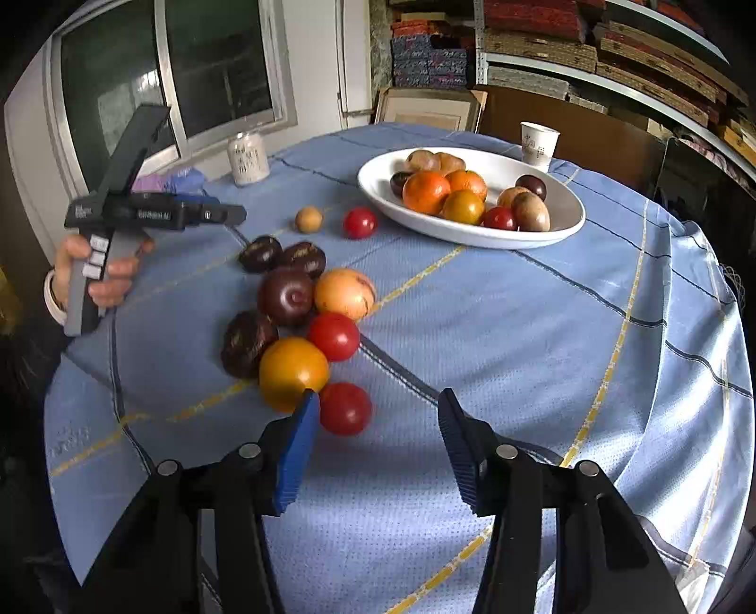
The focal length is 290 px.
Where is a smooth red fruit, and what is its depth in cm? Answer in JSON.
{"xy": [334, 333], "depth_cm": 16.1}
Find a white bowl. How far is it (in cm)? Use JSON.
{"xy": [500, 171], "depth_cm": 34.8}
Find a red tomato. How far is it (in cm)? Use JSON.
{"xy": [345, 404], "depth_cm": 13.1}
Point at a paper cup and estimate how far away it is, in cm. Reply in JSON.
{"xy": [539, 139], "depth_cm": 37.1}
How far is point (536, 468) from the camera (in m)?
0.07
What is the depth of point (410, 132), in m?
0.60
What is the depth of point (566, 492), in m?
0.06
